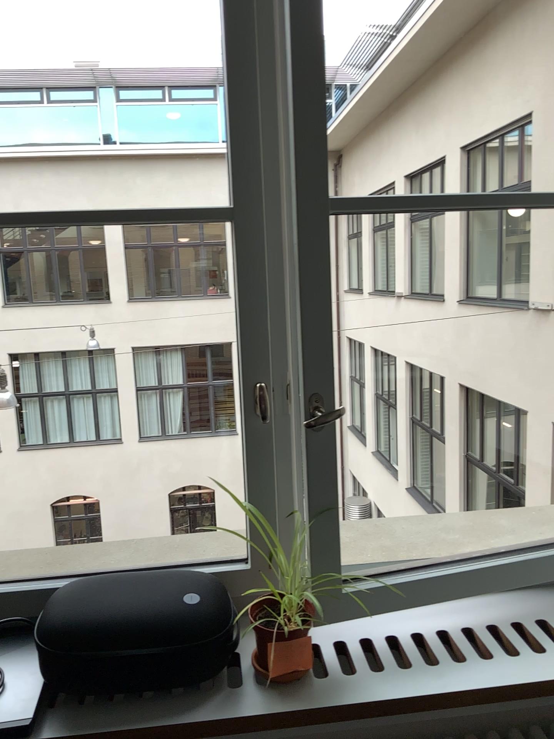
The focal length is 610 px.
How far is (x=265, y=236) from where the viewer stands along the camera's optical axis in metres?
1.15

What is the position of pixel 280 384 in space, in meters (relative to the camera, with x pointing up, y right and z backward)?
(-0.04, 0.01, -1.20)

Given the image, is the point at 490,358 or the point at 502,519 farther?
the point at 490,358

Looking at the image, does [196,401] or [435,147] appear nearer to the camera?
[196,401]

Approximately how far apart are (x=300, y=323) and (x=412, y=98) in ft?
8.44

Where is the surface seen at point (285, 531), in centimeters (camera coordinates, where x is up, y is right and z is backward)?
(-34, 2, -124)

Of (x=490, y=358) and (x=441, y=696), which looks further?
(x=490, y=358)

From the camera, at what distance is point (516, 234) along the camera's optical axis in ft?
6.78

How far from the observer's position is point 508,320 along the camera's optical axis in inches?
83.0

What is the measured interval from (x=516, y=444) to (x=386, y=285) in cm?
153

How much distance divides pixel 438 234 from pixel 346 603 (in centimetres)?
231

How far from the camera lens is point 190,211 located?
1175 mm

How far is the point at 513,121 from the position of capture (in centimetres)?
210

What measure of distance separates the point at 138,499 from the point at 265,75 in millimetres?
1923

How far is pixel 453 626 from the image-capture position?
3.89 ft

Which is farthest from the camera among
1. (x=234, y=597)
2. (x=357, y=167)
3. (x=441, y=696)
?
(x=357, y=167)

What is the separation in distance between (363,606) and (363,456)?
152 centimetres

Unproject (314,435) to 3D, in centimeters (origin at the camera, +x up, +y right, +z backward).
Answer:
(-13, 7, -107)

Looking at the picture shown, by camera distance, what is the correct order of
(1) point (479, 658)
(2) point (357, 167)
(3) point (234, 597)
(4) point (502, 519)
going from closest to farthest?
(1) point (479, 658) < (3) point (234, 597) < (4) point (502, 519) < (2) point (357, 167)

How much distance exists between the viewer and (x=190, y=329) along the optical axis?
7.74 ft

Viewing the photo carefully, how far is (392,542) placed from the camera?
1.49 meters

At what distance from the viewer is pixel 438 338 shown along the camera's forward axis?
3.04 m

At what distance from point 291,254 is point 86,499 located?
5.56ft
